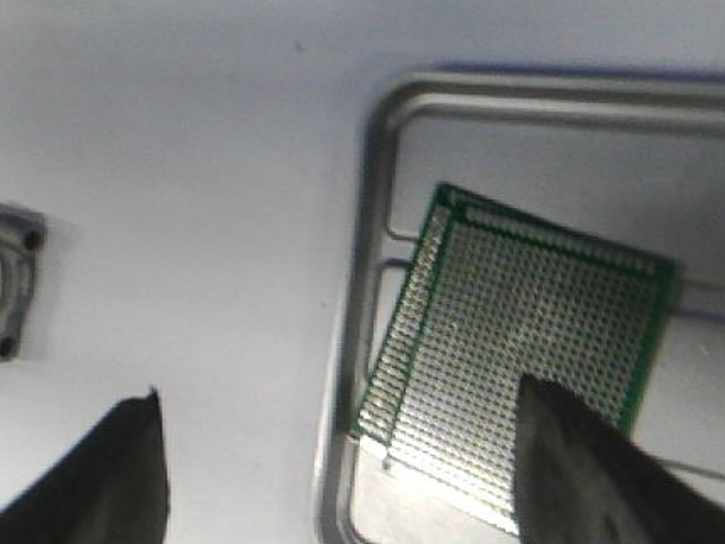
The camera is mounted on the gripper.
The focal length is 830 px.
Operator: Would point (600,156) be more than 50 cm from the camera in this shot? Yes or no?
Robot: no
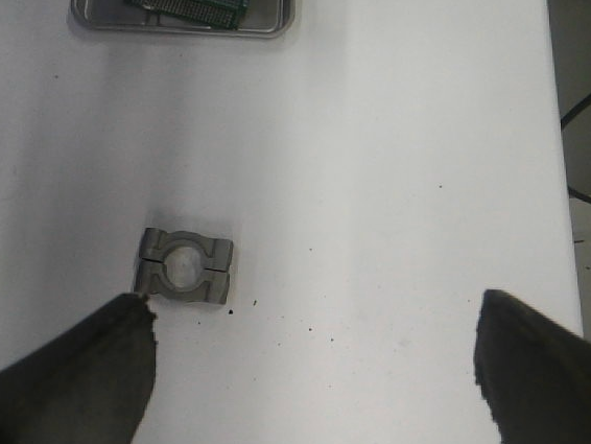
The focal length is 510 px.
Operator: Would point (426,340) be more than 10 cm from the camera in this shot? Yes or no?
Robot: yes
